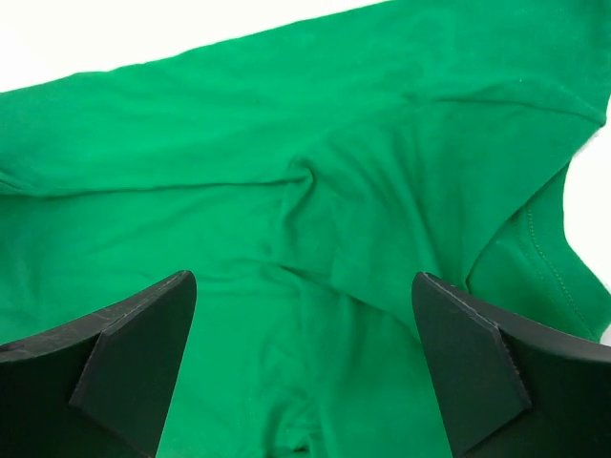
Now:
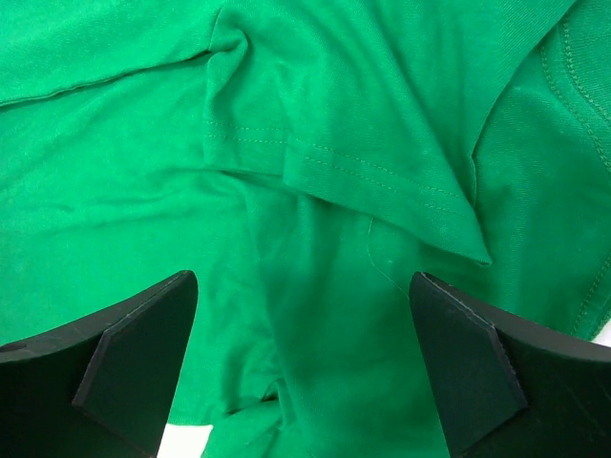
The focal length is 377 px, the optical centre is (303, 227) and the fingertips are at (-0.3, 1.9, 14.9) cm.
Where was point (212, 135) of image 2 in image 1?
[281, 241]
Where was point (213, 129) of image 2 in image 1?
[282, 236]
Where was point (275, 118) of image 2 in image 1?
[327, 234]
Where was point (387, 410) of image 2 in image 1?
out of view
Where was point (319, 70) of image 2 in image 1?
[364, 207]
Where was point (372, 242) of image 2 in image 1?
[392, 335]
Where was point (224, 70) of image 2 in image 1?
[295, 196]
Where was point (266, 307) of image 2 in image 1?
[304, 373]
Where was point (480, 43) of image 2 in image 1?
[474, 210]
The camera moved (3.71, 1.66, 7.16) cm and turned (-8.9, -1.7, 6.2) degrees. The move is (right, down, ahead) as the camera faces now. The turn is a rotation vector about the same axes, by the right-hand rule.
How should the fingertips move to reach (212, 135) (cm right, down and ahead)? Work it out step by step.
Same point in image 1: (281, 241)
Lens distortion: small
With the camera's turn undone = (281, 241) rotated by (8.9, 1.7, -6.2) degrees = (291, 184)
Parallax in x = 291 − 212 = 79 px
Pixels from centre = 291 − 303 = -12 px
Depth = (focal length × move right − pixels from centre × move ahead) ÷ parallax = (377 × 3.71 − (-12) × 7.16) ÷ 79 = (1398.67 − (-85.92)) ÷ 79 = 1484.59 ÷ 79 = 18.8 cm
Right of the camera = (x − centre x) × depth ÷ focal length = (212 − 303) × 18.8 ÷ 377 = -4.5 cm
Down from the camera = (y − centre y) × depth ÷ focal length = (135 − 227) × 18.8 ÷ 377 = -4.6 cm
Offset = (right, down, depth) − fingertips = (-4.5, -4.6, 18.8) − (-0.3, 1.9, 14.9) = (-4.2, -6.5, 3.9) cm
Between the fingers? no
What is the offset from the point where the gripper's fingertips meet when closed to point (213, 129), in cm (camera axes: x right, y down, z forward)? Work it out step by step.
Same point in image 1: (282, 236)
Lens distortion: small
With the camera's turn undone = (282, 236) rotated by (8.9, 1.7, -6.2) degrees = (291, 179)
Parallax in x = 291 − 213 = 78 px
Pixels from centre = 291 − 303 = -12 px
Depth = (focal length × move right − pixels from centre × move ahead) ÷ parallax = (377 × 3.71 − (-12) × 7.16) ÷ 78 = (1398.67 − (-85.92)) ÷ 78 = 1484.59 ÷ 78 = 19.0 cm
Right of the camera = (x − centre x) × depth ÷ focal length = (213 − 303) × 19.0 ÷ 377 = -4.5 cm
Down from the camera = (y − centre y) × depth ÷ focal length = (129 − 227) × 19.0 ÷ 377 = -4.9 cm
Offset = (right, down, depth) − fingertips = (-4.5, -4.9, 19.0) − (-0.3, 1.9, 14.9) = (-4.2, -6.8, 4.1) cm
Between the fingers? no
